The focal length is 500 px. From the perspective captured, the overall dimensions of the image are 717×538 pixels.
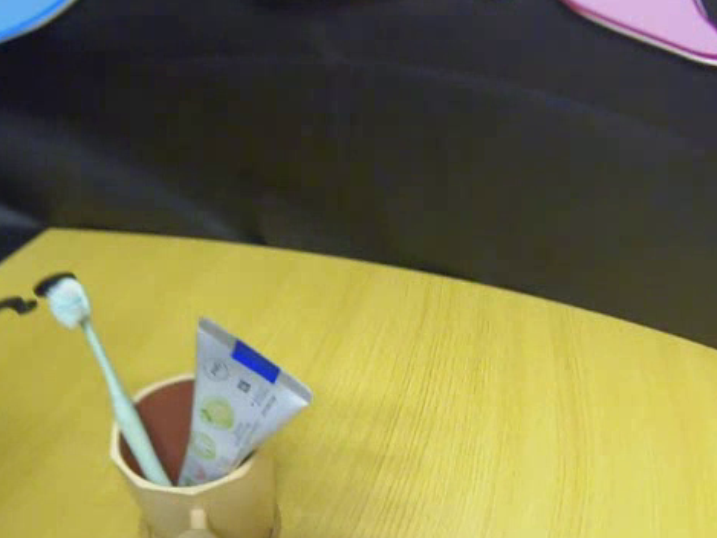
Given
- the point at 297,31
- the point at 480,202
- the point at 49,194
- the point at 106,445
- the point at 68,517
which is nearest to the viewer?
the point at 68,517

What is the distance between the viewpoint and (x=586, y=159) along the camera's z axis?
0.38m

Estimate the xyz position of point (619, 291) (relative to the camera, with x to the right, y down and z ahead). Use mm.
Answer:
(271, 6, 455)

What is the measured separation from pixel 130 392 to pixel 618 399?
426mm

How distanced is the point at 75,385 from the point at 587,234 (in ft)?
1.61

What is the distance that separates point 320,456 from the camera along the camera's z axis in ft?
1.03

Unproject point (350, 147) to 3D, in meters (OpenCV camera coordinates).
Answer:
(-0.001, -0.124, 0.433)

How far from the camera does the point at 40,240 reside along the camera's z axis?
24.39 inches

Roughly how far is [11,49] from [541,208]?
21.22 inches

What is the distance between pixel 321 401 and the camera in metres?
0.36

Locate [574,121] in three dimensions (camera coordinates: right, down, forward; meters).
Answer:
(0.181, -0.142, 0.356)

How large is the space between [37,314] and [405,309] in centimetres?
39.8

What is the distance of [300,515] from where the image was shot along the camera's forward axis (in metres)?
0.27

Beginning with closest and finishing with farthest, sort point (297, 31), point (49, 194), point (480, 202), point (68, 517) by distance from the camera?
point (68, 517), point (297, 31), point (480, 202), point (49, 194)

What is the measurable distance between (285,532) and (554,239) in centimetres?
36.5

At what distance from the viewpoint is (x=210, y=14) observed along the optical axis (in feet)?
1.15

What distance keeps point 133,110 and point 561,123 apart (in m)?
0.39

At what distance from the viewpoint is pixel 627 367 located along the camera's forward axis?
41.9 centimetres

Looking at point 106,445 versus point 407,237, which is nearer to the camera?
point 106,445

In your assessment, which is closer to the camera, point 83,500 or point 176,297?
point 83,500

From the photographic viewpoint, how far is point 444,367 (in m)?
0.40

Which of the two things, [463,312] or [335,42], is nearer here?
[335,42]

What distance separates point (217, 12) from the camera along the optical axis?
1.141 ft
